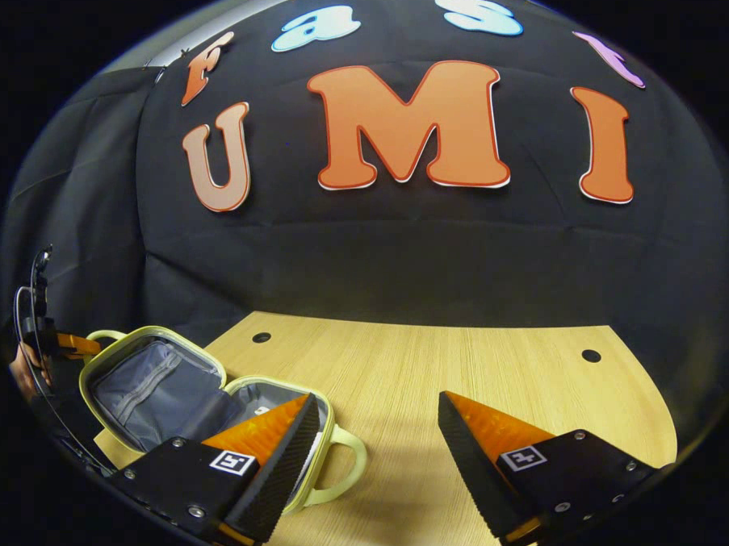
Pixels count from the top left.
The spot at (523, 459) or the spot at (535, 335): which one is farther away from the camera? The spot at (535, 335).
The spot at (159, 285) or the spot at (272, 135): which one is farther away from the camera? The spot at (159, 285).
The spot at (173, 247) or the wooden table at (467, 368): which one is farther away from the camera? The spot at (173, 247).
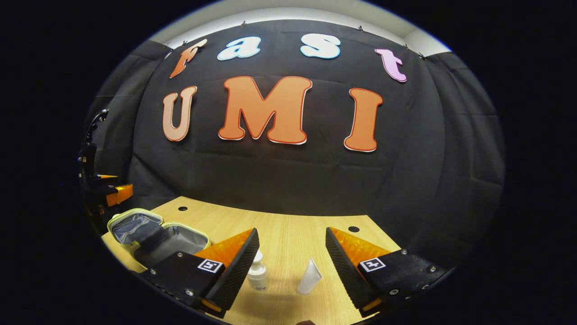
The spot at (336, 240) or the small white bottle at (258, 273): which one is farther away from the camera? The small white bottle at (258, 273).
The spot at (295, 159) or the spot at (339, 248): which one is farther away from the camera? The spot at (295, 159).
The spot at (313, 62) or the spot at (179, 242): which one is farther away from the camera? The spot at (313, 62).
